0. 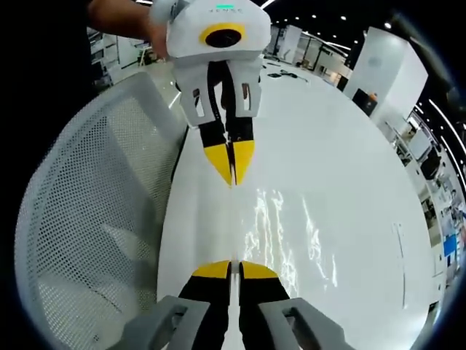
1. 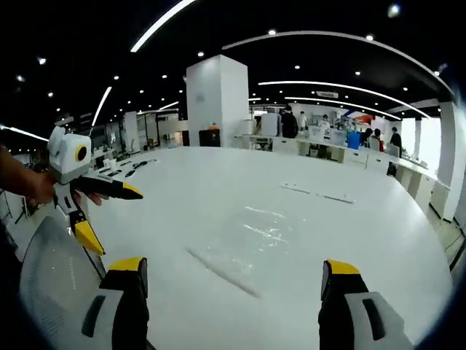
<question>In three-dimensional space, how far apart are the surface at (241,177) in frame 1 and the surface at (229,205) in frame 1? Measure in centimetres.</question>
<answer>approx 25.6 cm</answer>
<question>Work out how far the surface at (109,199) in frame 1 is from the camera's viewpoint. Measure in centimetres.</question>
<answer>Somewhere near 48.8 cm.</answer>
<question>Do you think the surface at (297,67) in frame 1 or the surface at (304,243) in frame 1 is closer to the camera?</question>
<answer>It's the surface at (304,243) in frame 1.</answer>
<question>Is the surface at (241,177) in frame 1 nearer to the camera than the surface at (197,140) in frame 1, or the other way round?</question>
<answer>The surface at (241,177) in frame 1, by the look of it.</answer>
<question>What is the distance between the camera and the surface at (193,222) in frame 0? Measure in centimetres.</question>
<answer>Roughly 19.8 cm from the viewpoint.</answer>
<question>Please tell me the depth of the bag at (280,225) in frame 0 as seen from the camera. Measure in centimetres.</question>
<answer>The depth is 21.4 cm.</answer>
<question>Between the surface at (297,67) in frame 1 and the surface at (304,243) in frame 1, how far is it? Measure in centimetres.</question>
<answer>My estimate is 440.3 cm.</answer>
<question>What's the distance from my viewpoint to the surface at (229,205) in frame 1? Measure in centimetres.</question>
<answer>Its depth is about 44.9 cm.</answer>
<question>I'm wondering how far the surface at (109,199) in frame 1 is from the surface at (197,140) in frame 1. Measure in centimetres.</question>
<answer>I get 260.8 cm.</answer>
